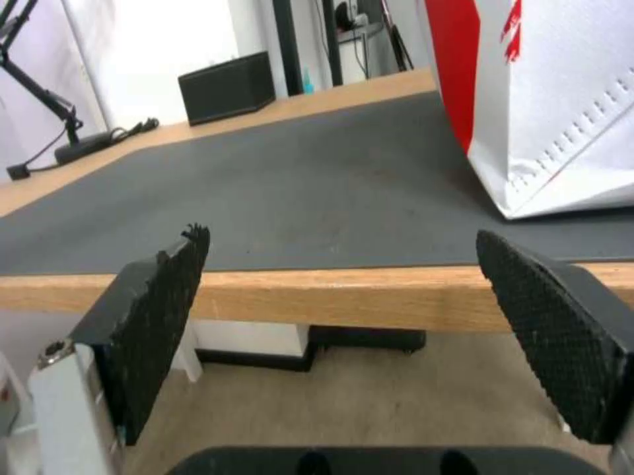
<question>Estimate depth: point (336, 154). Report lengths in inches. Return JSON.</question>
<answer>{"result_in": 15.6}</answer>
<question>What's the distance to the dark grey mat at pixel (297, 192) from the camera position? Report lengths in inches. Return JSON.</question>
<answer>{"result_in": 13.2}</answer>
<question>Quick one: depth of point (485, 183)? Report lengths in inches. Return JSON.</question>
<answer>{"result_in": 8.7}</answer>
